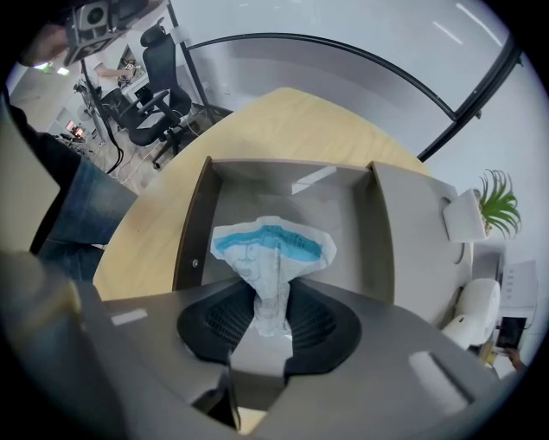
(1) How far off is the spot at pixel (160, 287) from whoever took this picture? In cm, please.
Solution: about 11.8 cm
(2) Which is more close to camera, the spot at pixel (342, 214) or the spot at pixel (341, 115)?
Solution: the spot at pixel (342, 214)
(3) Relative to the camera, is the spot at pixel (343, 228) farther off than the spot at pixel (190, 128)?
Solution: no
(4) Tell me the distance from the viewpoint to the spot at pixel (213, 264). In cm, please.
Solution: about 12.6 cm
(5) What's the depth to the spot at pixel (366, 240)? In cm, please.
Solution: about 12.0 cm
(6) How far does the spot at pixel (341, 115) sit from the spot at pixel (343, 228)? In cm, please.
Solution: about 23.2 cm
(7) Please determine how far apart the spot at pixel (190, 128) and the spot at pixel (342, 214) are. In cm, please.
Solution: about 181.5 cm
